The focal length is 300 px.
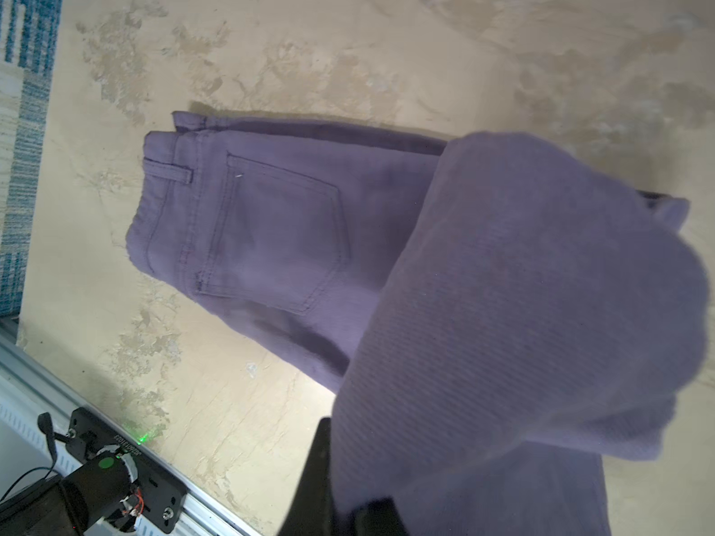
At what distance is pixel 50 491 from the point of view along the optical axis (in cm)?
32.3

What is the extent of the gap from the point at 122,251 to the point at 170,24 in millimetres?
247

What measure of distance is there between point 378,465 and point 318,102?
0.286m

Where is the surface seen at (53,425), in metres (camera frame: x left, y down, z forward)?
(0.451, 0.218, 0.427)

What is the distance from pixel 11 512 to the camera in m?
0.294

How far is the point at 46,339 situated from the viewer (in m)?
0.415

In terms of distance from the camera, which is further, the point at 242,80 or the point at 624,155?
the point at 242,80

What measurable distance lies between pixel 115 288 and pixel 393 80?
397 mm

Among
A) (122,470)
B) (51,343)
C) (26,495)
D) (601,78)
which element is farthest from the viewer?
(51,343)

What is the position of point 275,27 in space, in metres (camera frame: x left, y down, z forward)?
(0.079, -0.215, 0.283)

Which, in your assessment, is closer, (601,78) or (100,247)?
(601,78)

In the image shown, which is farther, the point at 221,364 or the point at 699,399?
the point at 221,364

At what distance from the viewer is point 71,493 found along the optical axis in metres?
0.329

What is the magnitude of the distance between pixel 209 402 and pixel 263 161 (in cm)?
26.8

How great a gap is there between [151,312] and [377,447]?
39.0 centimetres

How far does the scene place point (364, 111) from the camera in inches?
10.72

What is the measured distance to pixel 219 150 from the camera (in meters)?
0.285

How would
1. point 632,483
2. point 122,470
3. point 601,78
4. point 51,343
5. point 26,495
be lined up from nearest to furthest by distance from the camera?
point 601,78, point 632,483, point 26,495, point 122,470, point 51,343

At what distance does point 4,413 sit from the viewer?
45.5 centimetres

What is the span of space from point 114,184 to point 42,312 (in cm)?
22.6

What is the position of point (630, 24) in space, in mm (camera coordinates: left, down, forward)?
(-190, -160, 222)

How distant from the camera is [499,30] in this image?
0.241m

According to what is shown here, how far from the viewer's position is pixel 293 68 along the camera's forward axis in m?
0.284
